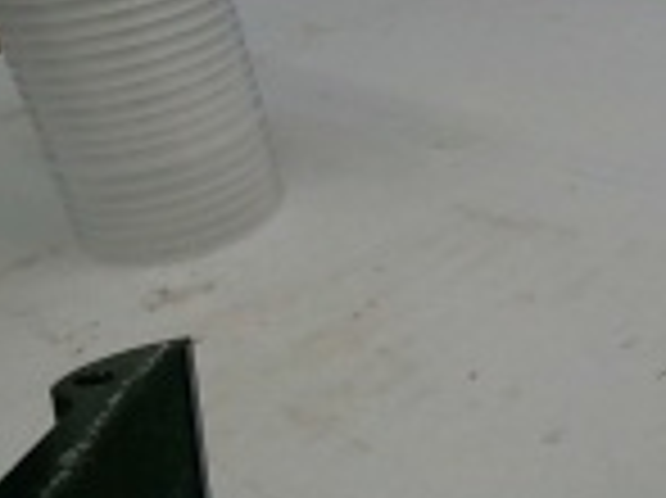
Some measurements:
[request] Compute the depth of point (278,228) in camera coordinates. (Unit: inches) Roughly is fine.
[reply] ~13 in
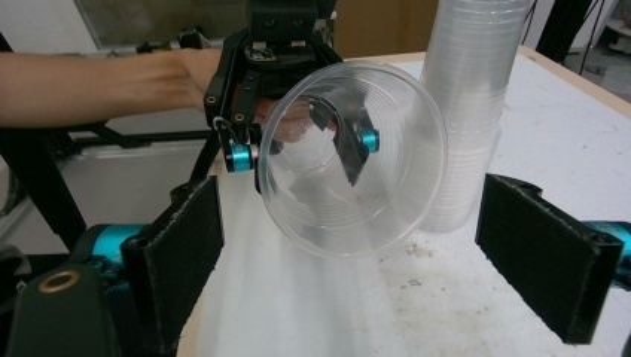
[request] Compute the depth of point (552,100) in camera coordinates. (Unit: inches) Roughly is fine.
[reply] ~18 in
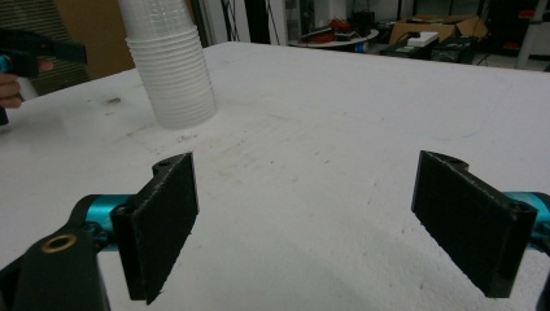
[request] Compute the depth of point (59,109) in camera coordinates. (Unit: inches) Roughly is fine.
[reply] ~16 in
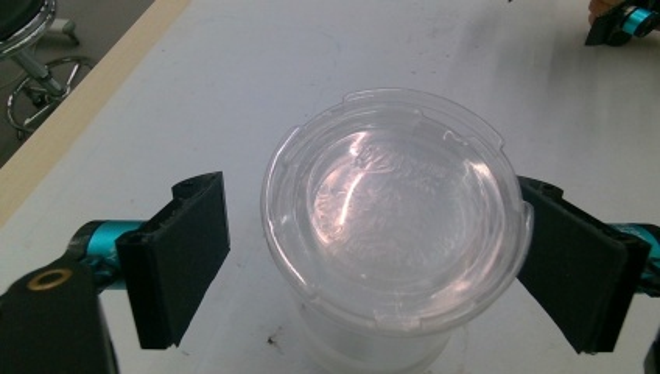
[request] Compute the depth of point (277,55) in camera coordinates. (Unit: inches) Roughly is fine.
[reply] ~14 in
